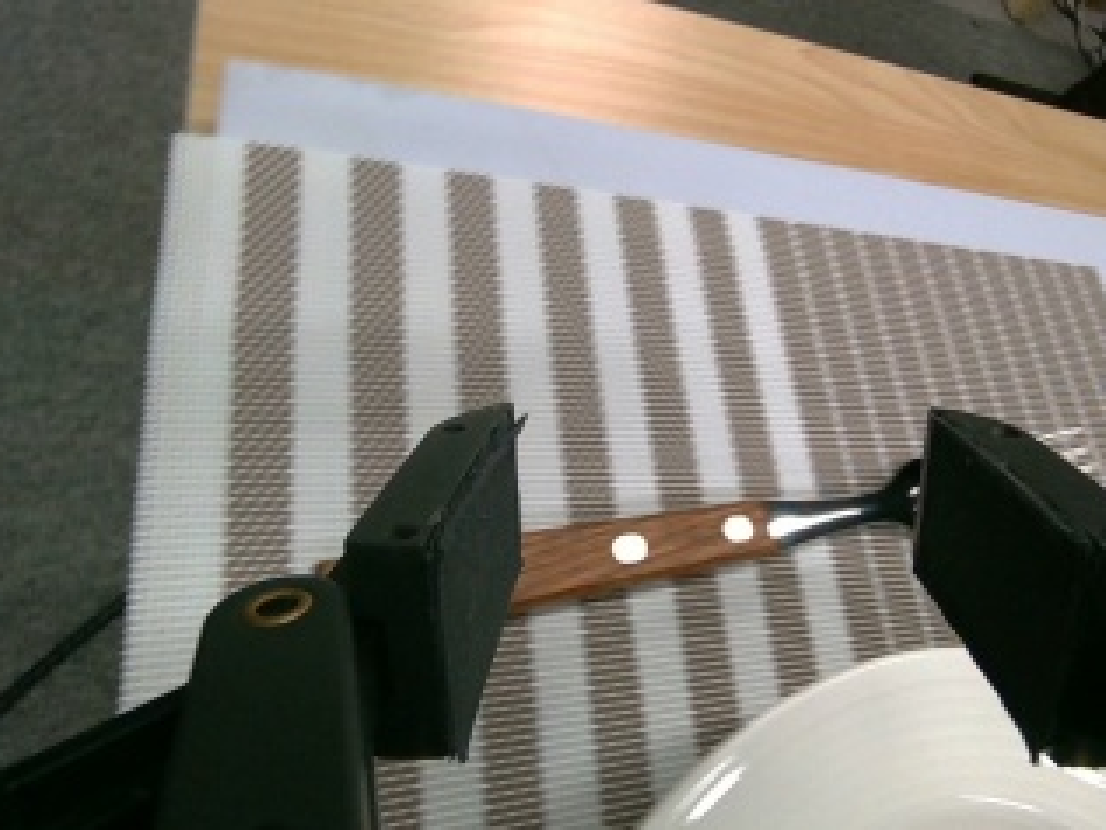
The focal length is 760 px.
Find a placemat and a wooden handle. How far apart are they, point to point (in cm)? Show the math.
Placemat: pixel (722, 351), depth ≈ 20.0 cm
Wooden handle: pixel (589, 558), depth ≈ 15.4 cm
Difference across the image ≈ 5.6 cm
Depth difference = 20.0 - 15.4 = 4.6 cm
Distance = √(difference across the image² + depth difference²) = √(5.6² + 4.6²) = 7.2 cm
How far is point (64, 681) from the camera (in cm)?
65.6
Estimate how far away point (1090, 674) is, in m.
0.072
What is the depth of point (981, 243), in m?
0.263
